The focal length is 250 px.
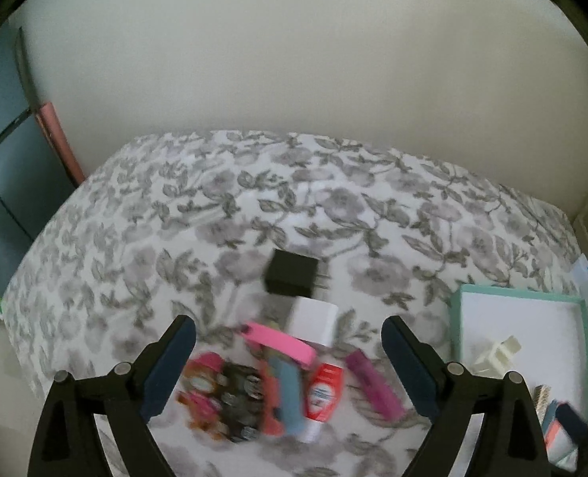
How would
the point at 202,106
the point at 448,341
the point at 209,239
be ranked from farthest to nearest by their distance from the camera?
the point at 202,106, the point at 209,239, the point at 448,341

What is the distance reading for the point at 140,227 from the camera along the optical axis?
34.9 cm

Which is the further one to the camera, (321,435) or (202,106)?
(202,106)

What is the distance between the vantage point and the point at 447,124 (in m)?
0.372

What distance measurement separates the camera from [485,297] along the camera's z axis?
0.699 feet

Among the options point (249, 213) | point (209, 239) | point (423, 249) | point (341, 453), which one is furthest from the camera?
point (249, 213)

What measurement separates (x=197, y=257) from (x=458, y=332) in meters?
0.314

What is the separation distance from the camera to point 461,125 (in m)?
0.359

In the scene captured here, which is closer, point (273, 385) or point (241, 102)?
point (273, 385)

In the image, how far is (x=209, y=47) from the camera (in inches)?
16.26

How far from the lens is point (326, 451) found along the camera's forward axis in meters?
0.150

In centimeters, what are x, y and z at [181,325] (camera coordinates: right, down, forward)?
(-4.9, 3.7, 9.3)

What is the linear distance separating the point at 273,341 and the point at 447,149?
48.1 cm

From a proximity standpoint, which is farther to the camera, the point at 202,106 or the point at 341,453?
the point at 202,106

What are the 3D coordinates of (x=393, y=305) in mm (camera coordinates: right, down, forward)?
(105, 70, 237)

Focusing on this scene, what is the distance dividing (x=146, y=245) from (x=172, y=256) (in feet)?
0.204

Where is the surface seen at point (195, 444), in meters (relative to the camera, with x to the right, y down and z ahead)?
(-0.092, 0.193, 0.155)

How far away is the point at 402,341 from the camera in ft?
0.282

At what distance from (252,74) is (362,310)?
50.7 cm

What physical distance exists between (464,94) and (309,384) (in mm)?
522

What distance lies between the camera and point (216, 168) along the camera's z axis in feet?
1.414

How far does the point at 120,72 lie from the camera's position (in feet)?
1.600

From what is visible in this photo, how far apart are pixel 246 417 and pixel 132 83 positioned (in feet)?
2.813
